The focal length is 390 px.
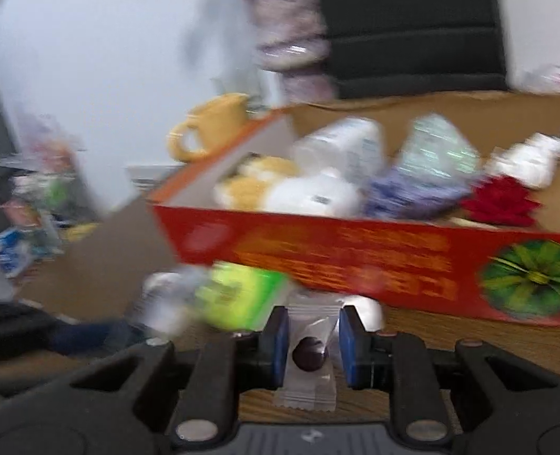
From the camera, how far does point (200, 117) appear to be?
0.561 meters

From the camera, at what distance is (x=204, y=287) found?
0.280 meters

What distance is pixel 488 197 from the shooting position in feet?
0.840

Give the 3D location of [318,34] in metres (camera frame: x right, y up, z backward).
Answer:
(0.056, 0.300, -0.554)

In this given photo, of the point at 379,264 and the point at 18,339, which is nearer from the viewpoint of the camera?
the point at 18,339

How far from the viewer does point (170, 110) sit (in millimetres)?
1029

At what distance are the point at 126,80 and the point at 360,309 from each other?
3.643 ft

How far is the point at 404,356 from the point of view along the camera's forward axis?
0.271ft

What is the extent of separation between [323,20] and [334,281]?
16.52 inches

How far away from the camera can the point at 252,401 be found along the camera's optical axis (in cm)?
21.0

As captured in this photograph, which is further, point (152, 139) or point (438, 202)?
point (152, 139)

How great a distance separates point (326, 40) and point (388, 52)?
9.6 cm

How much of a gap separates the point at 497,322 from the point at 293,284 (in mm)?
135

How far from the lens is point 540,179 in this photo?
0.276 meters

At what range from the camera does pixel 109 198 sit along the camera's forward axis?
1.638 metres

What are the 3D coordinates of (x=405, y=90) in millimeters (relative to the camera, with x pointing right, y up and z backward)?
(170, 189, -497)

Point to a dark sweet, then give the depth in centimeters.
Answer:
[309, 357], 12.5 centimeters

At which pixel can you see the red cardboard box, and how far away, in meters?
(418, 265), 0.205 meters

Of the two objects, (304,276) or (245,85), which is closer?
(304,276)
